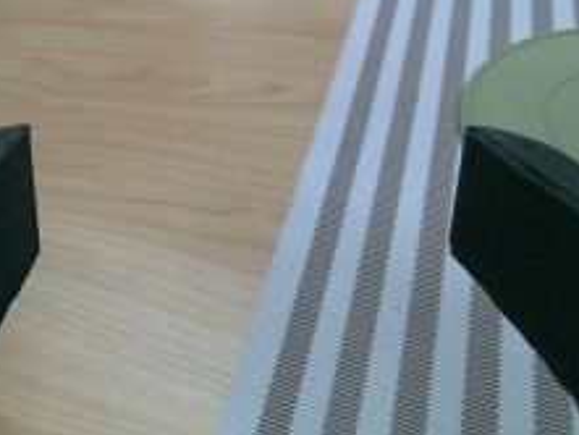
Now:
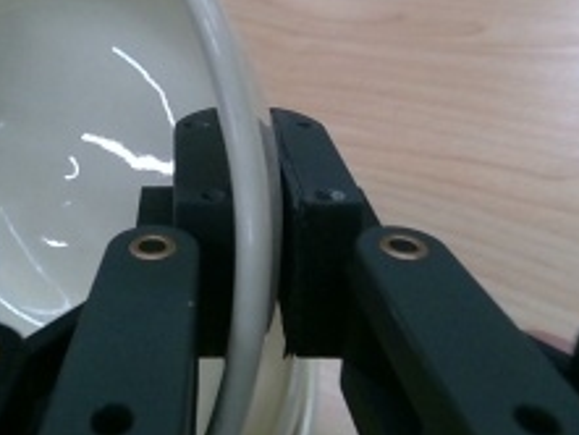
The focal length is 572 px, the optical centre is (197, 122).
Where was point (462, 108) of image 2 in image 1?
[172, 156]
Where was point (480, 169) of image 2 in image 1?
[173, 210]
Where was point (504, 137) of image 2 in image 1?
[198, 180]
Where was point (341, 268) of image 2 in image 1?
on the gripper
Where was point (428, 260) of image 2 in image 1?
on the gripper
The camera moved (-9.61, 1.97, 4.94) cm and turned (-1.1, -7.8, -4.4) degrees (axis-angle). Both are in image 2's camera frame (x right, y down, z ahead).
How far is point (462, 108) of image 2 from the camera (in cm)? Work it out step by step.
Match in image 1: (172, 156)
Lens distortion: small
With the camera's turn undone = (172, 156) rotated by (1.1, 7.8, 4.4) degrees = (248, 146)
Parallax in x = 248 - 462 = -214 px
Pixels from centre = 248 - 197 = 51 px
Depth = (focal length * move right - pixels from centre * move ahead) / parallax = (572 * (-9.61) - 51 * 4.94) / (-214) = (-5496.92 - 251.94) / (-214) = -5748.86 / (-214) = 26.9 cm
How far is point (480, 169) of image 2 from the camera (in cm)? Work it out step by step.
Match in image 1: (173, 210)
Lens distortion: small
With the camera's turn undone = (173, 210) rotated by (1.1, 7.8, 4.4) degrees = (245, 200)
Parallax in x = 245 - 480 = -235 px
Pixels from centre = 245 - 197 = 48 px
Depth = (focal length * move right - pixels from centre * move ahead) / parallax = (572 * (-9.61) - 48 * 4.94) / (-235) = (-5496.92 - 237.12) / (-235) = -5734.04 / (-235) = 24.4 cm
